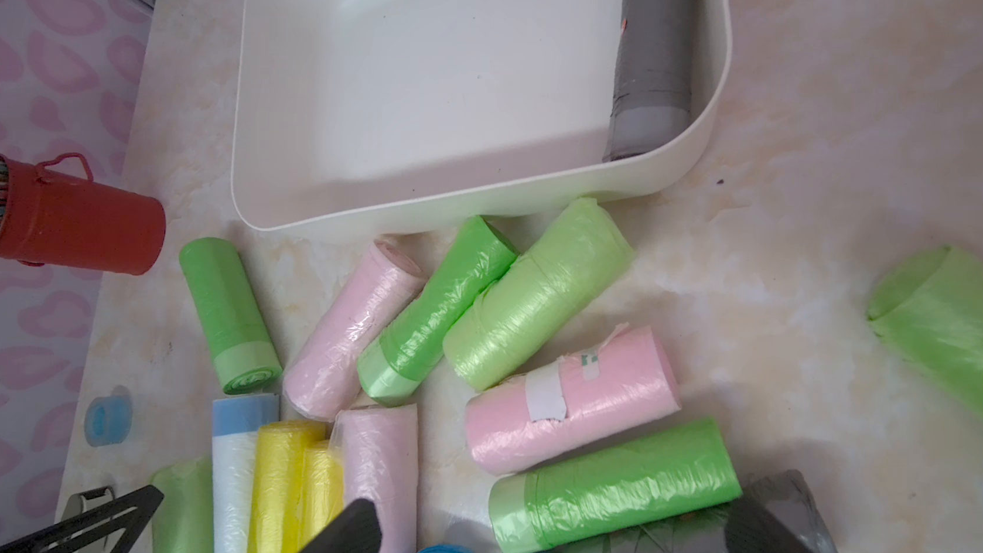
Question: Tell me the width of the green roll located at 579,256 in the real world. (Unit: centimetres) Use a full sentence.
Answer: The real-world width of the green roll located at 579,256 is close to 4.7 cm.

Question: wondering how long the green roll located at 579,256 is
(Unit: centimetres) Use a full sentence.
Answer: At its longest, the green roll located at 579,256 measures roughly 13.4 cm.

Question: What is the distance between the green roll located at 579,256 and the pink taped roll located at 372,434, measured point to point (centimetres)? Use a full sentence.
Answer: The straight-line distance between the green roll located at 579,256 and the pink taped roll located at 372,434 is 18.6 cm.

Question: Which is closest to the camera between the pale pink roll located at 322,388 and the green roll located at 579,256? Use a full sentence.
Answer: From the camera's viewpoint, the closer of the pale pink roll located at 322,388 and the green roll located at 579,256 is the green roll.

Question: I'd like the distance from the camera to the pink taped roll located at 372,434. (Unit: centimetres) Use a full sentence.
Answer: The distance from the camera to the pink taped roll located at 372,434 is 27.8 cm.

